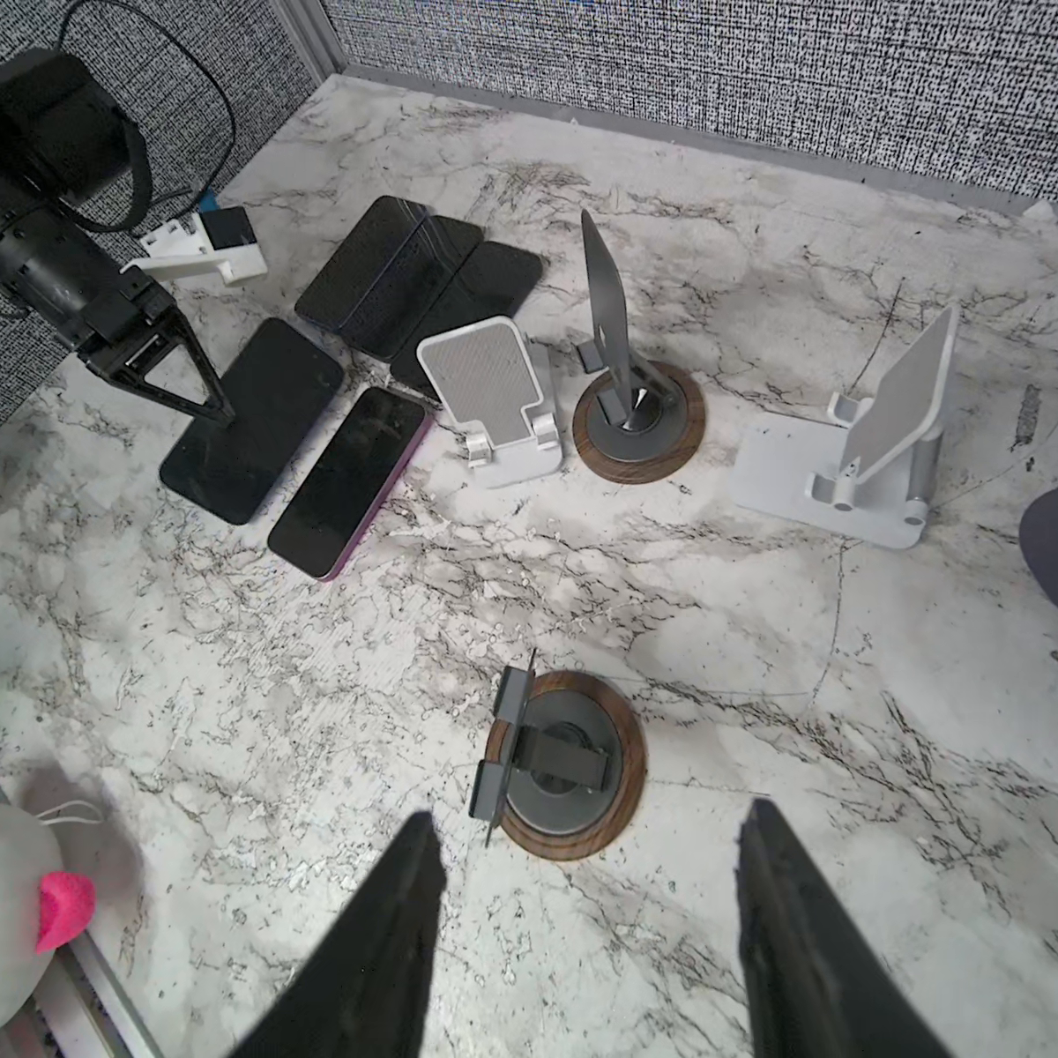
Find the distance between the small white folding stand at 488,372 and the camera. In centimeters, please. I'd estimate 38.0 centimeters.
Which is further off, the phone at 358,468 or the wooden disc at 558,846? That would be the phone.
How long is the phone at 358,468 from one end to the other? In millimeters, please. It's 146 millimeters long.
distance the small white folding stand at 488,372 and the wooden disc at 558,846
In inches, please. About 10.3 inches.
